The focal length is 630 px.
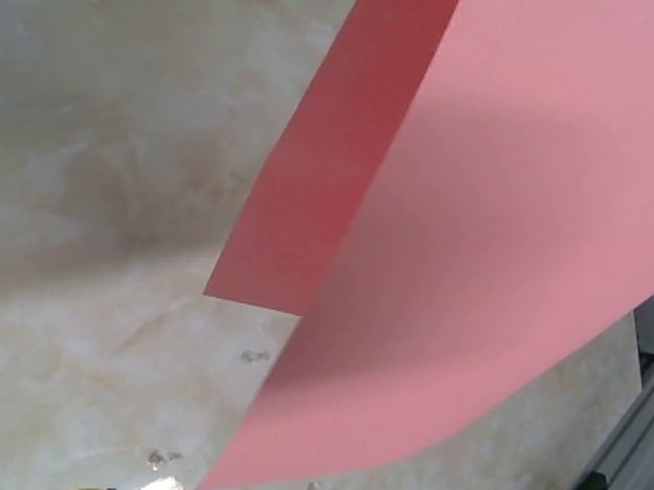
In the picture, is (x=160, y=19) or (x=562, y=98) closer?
(x=562, y=98)

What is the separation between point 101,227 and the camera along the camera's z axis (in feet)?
0.71

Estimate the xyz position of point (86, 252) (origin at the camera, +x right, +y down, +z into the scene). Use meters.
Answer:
(-0.080, 0.003, 0.213)

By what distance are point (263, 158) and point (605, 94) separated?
19.6cm

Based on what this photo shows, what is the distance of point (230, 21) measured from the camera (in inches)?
10.28

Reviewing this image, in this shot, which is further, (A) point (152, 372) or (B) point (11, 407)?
(A) point (152, 372)

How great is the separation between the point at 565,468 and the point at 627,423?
14.0 cm

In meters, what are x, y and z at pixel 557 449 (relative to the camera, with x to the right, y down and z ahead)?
(0.175, 0.155, 0.456)

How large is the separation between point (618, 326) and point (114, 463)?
1.560 ft

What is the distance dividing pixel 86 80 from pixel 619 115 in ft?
0.59

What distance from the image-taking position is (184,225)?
24.0cm

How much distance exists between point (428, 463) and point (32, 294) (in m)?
0.23

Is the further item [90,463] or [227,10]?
[227,10]

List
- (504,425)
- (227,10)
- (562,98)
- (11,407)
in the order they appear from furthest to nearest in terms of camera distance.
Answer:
1. (504,425)
2. (227,10)
3. (11,407)
4. (562,98)

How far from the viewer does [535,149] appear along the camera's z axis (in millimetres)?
89

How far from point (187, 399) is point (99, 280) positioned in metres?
0.06

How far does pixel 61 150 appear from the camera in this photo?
0.688 ft

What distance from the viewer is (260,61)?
0.27 meters

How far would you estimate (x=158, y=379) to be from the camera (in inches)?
8.98

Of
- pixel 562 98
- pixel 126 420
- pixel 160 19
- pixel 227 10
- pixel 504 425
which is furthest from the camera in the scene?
pixel 504 425

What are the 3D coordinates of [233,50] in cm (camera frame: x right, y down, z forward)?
(-3.7, -7.8, 26.2)

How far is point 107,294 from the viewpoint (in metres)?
0.22

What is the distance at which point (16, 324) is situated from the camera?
196 millimetres
